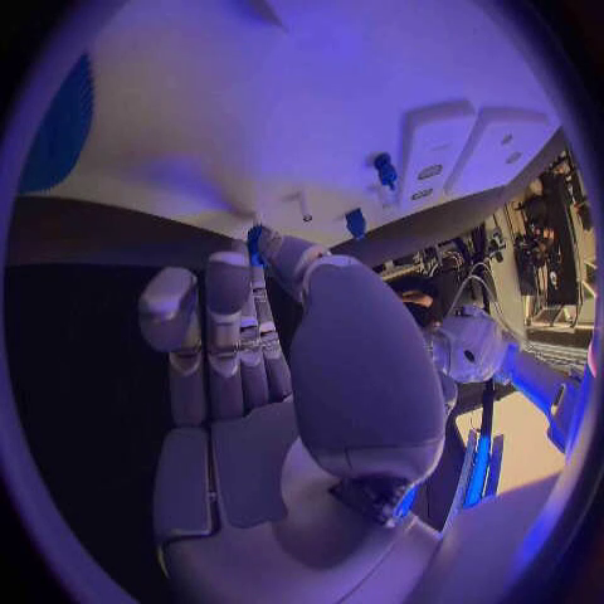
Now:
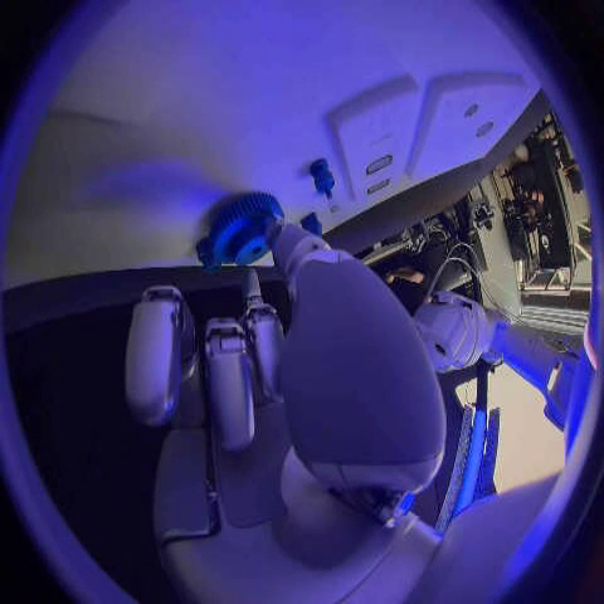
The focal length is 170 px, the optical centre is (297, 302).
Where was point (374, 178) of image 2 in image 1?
[421, 184]
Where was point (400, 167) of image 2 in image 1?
[443, 180]
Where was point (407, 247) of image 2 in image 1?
[418, 270]
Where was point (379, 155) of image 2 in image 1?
[431, 163]
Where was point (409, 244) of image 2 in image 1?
[420, 268]
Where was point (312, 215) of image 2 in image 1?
[358, 211]
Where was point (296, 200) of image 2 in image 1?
[351, 191]
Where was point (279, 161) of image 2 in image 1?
[356, 143]
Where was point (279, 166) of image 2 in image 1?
[354, 149]
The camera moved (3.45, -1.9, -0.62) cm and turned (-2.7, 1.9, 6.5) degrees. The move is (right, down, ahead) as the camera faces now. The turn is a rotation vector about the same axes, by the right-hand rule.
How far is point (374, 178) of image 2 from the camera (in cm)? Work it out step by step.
Match in image 1: (421, 184)
Lens distortion: too large to triangulate
Depth by eye: about 12.5 cm
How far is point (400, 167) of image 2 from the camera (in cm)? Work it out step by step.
Match in image 1: (443, 180)
Lens distortion: too large to triangulate
Depth by eye: about 12.3 cm
